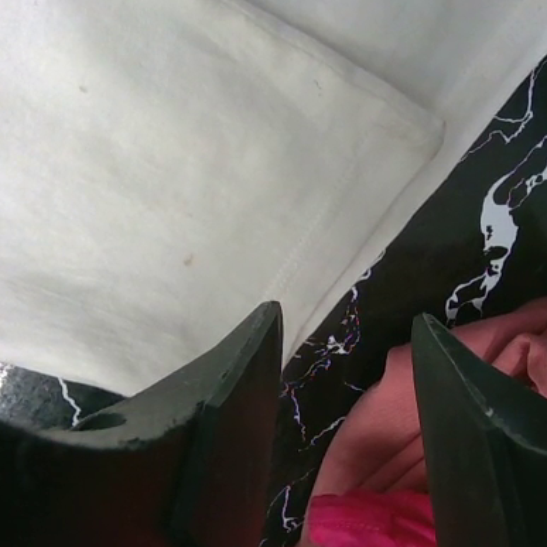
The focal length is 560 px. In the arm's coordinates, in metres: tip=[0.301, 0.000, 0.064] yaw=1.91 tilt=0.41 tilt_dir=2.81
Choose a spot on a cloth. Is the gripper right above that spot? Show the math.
Cloth: at (136, 160)
Going straight down, the gripper lands at: (304, 229)
Gap right in the picture ≈ -0.051 m
Gap up in the picture ≈ 0.031 m
Picture right, in the arm's axes = (cos(yaw), sin(yaw)) = (cos(1.91), sin(1.91)) = (-0.333, 0.943)
Picture up, in the arm's axes = (-sin(yaw), cos(yaw)) = (-0.943, -0.333)
Move = gap right × picture right + gap up × picture up = -0.051 × (-0.333, 0.943) + 0.031 × (-0.943, -0.333) = (-0.012, -0.058) m
Target = tip + move = (0.301, 0.000) + (-0.012, -0.058) = (0.289, -0.058) m
Length of the move = √((-0.012)² + (-0.058)²) = 0.059 m
Lined up (within 0.02 m)? 0.059 ≥ 0.02, so no
